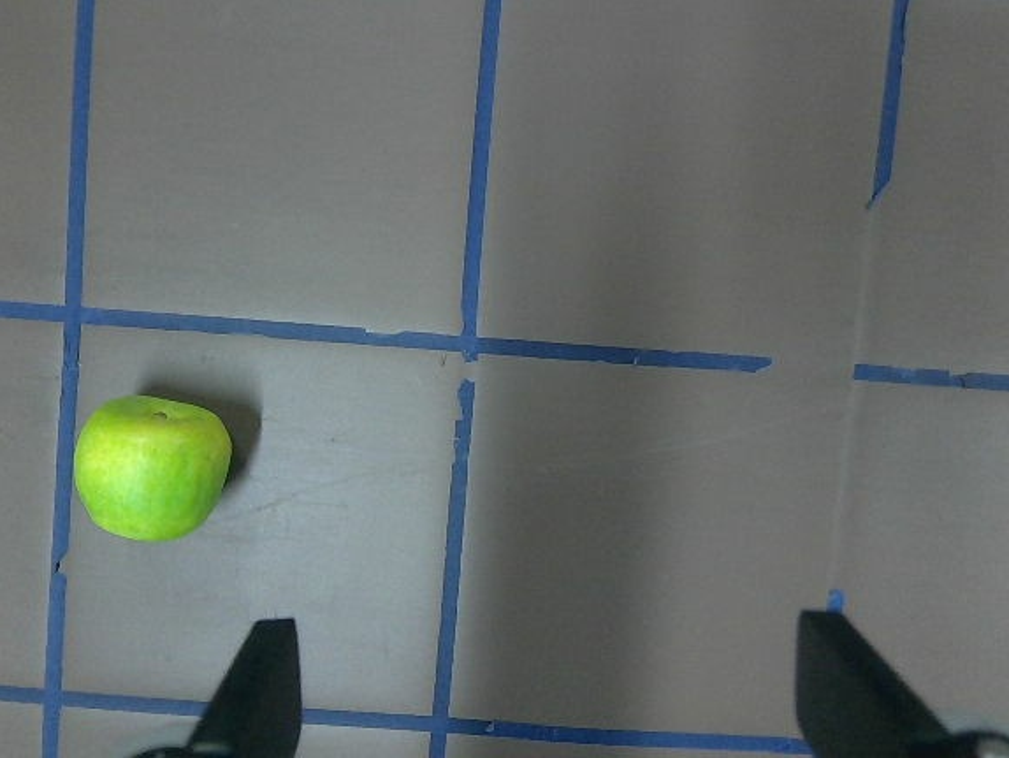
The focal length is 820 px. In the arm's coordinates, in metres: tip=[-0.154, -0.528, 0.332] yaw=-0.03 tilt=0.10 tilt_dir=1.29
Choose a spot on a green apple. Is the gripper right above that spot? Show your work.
Green apple: at (152, 468)
Where the gripper would land: (491, 426)
Gap right in the image ≈ -0.182 m
Gap up in the image ≈ -0.010 m
Image right, in the arm's axes = (cos(yaw), sin(yaw)) = (cos(-0.03), sin(-0.03)) = (1.000, -0.030)
Image up, in the arm's axes = (-sin(yaw), cos(yaw)) = (0.030, 1.000)
Move = gap right · image right + gap up · image up = -0.182 · (1.000, -0.030) + (-0.010) · (0.030, 1.000) = (-0.182, -0.005) m
Goal = tip + move = (-0.154, -0.528) + (-0.182, -0.005) = (-0.336, -0.533) m
Length of the move = √((-0.182)² + (-0.005)²) = 0.182 m
Lined up (within 0.02 m)? 0.182 ≥ 0.02, so no
